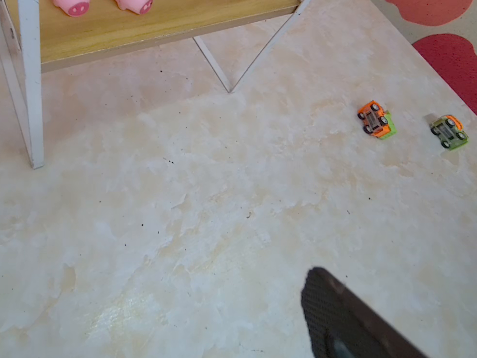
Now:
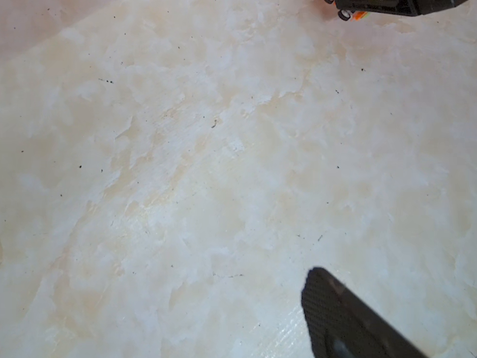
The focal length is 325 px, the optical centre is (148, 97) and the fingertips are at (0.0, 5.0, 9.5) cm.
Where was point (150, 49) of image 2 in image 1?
[204, 143]
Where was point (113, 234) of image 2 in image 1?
[162, 288]
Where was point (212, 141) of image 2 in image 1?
[246, 229]
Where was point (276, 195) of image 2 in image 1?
[294, 288]
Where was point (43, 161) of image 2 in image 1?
[114, 214]
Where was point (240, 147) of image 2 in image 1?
[268, 239]
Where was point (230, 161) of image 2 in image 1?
[259, 249]
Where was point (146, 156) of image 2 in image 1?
[193, 228]
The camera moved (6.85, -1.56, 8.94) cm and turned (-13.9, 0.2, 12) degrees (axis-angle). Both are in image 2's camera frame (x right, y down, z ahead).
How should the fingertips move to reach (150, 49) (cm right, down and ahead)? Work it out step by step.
Match in image 1: (204, 143)
Lens distortion: small
With the camera's turn undone = (204, 143) rotated by (13.9, -0.2, -12) degrees = (203, 52)
Disparity in x = 203 - 150 = 53 px
Pixels from centre = 203 - 148 = 55 px
Depth = (focal length * move right - pixels from centre * move ahead) / disparity = (325 * 6.85 - 55 * 8.94) / 53 = (2226.25 - 491.7) / 53 = 1734.55 / 53 = 32.7 cm
Right of the camera ~ 0.2 cm
Down from the camera ~ -4.5 cm
From the fingertips = (right, down, depth) - fingertips = (0.2, -4.5, 32.7) - (0.0, 5.0, 9.5) = (0.2, -9.5, 23.2) cm
Between the fingers? no
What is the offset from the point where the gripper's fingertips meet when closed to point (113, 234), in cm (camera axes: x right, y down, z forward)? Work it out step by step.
Match in image 1: (162, 288)
Lens distortion: small
With the camera's turn undone = (162, 288) rotated by (13.9, -0.2, -12) degrees = (187, 188)
Disparity in x = 187 - 113 = 74 px
Pixels from centre = 187 - 148 = 39 px
Depth = (focal length * move right - pixels from centre * move ahead) / disparity = (325 * 6.85 - 39 * 8.94) / 74 = (2226.25 - 348.66) / 74 = 1877.59 / 74 = 25.4 cm
Right of the camera ~ -2.7 cm
Down from the camera ~ 10.1 cm
From the fingertips = (right, down, depth) - fingertips = (-2.7, 10.1, 25.4) - (0.0, 5.0, 9.5) = (-2.7, 5.1, 15.9) cm
Between the fingers? no
